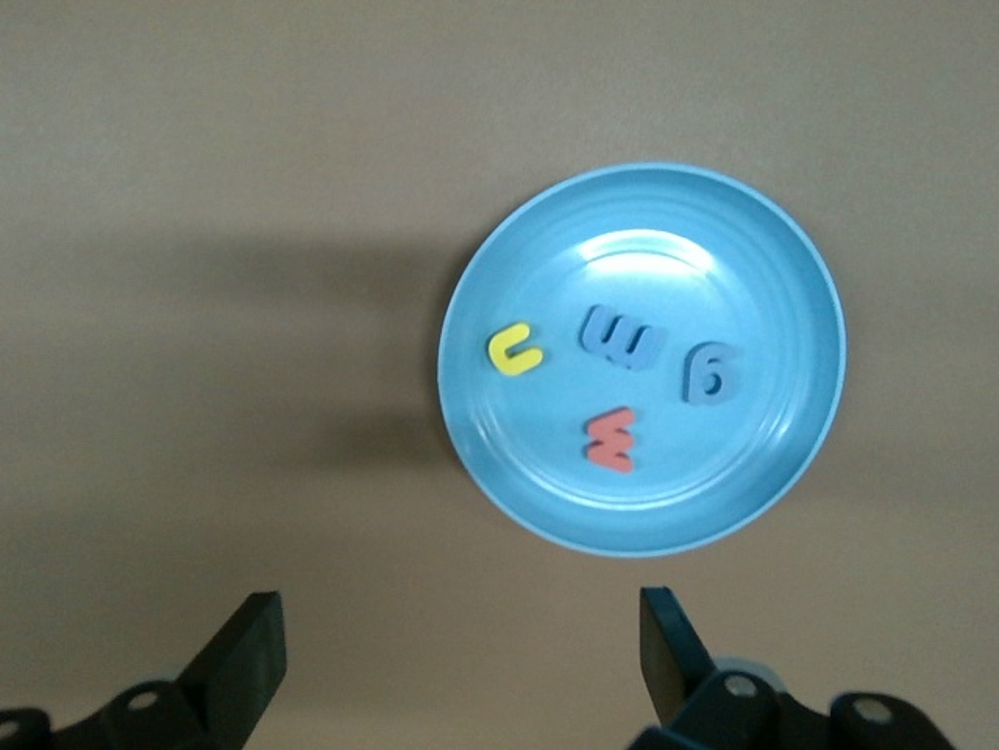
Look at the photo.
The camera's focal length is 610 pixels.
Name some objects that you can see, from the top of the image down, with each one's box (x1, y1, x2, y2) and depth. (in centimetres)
- blue plate: [439, 162, 846, 556]; 30.6 cm
- yellow foam letter: [489, 322, 543, 377]; 30.6 cm
- blue foam number: [684, 342, 738, 405]; 31.1 cm
- red foam letter: [585, 408, 635, 473]; 31.6 cm

